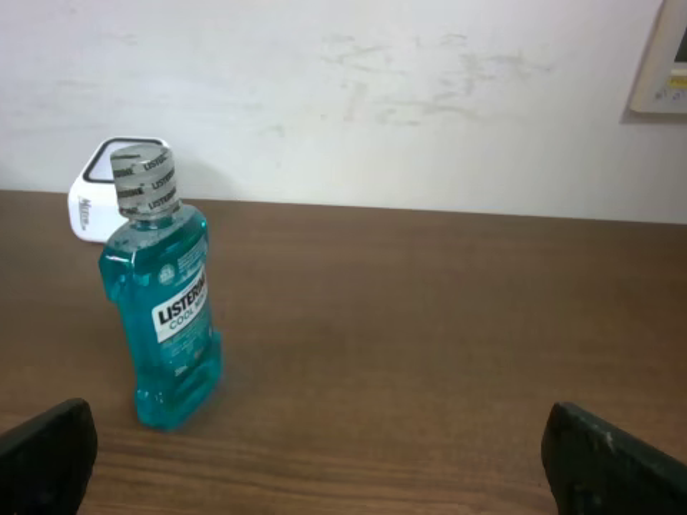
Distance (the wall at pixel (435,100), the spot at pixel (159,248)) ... 0.433 meters
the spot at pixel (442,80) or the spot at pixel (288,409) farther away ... the spot at pixel (442,80)
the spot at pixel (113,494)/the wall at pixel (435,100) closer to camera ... the spot at pixel (113,494)
